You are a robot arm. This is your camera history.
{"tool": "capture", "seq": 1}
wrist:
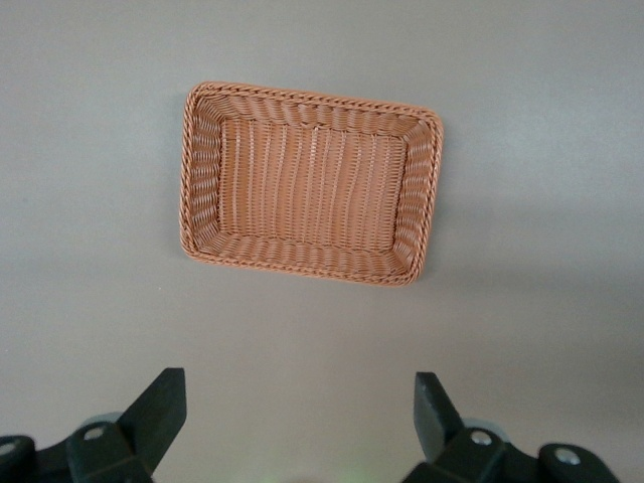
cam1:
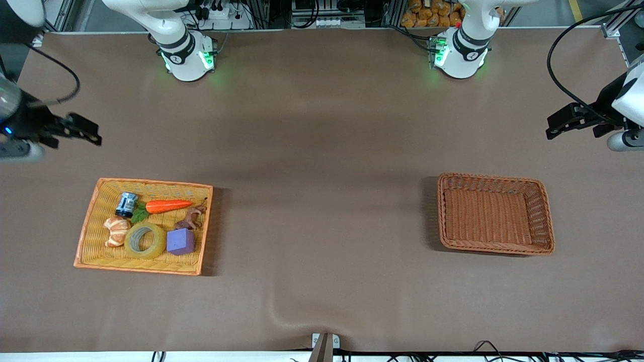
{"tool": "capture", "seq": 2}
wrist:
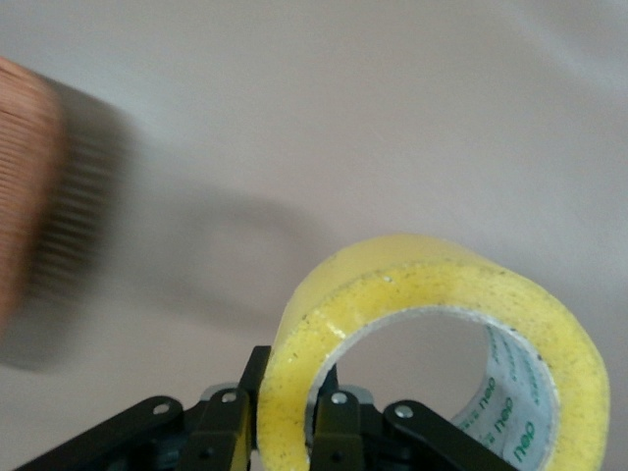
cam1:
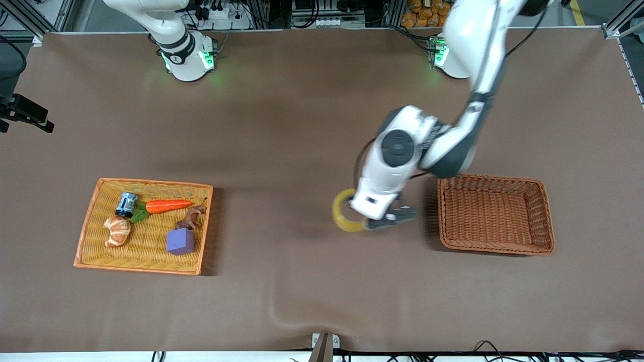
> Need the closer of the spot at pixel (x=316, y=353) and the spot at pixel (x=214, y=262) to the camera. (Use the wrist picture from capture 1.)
The spot at pixel (x=214, y=262).
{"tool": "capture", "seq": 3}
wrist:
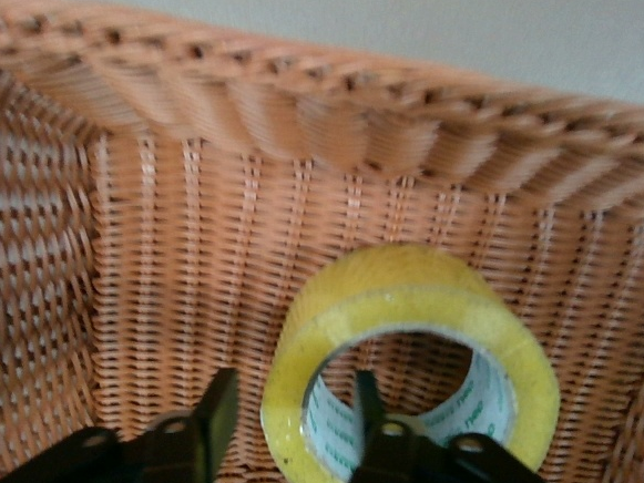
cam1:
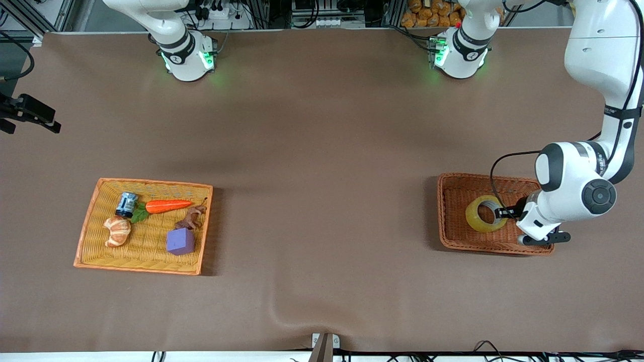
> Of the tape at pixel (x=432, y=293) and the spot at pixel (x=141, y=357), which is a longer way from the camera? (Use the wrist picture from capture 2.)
The spot at pixel (x=141, y=357).
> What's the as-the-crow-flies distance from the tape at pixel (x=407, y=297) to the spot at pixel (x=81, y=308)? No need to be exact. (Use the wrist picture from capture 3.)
Approx. 6 in.
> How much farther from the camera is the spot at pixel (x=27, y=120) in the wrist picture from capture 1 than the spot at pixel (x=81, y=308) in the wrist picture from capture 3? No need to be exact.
15 in.
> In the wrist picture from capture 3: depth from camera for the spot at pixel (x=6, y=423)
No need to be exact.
Approx. 7 in.
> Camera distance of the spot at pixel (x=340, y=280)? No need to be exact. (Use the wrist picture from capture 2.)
Approx. 5 in.
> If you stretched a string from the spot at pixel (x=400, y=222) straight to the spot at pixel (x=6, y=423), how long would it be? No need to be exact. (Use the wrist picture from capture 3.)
Approx. 8 in.
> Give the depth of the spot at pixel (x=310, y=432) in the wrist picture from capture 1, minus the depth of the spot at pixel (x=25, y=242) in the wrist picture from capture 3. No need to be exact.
19 in.
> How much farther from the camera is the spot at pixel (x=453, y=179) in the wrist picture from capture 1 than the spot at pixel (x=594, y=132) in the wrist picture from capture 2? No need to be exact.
10 in.
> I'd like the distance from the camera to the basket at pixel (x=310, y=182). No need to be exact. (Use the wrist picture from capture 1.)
Approx. 23 in.
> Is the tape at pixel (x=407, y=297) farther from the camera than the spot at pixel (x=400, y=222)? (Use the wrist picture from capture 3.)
No.
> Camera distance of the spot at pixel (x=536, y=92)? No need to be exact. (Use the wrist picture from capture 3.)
Approx. 5 in.
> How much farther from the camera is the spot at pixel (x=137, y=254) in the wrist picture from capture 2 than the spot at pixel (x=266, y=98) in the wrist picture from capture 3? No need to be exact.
7 in.
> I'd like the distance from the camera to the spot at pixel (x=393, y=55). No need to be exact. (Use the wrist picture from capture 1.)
Approx. 22 in.
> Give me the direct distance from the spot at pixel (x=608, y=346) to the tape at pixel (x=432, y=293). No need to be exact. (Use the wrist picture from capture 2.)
Approx. 13 in.
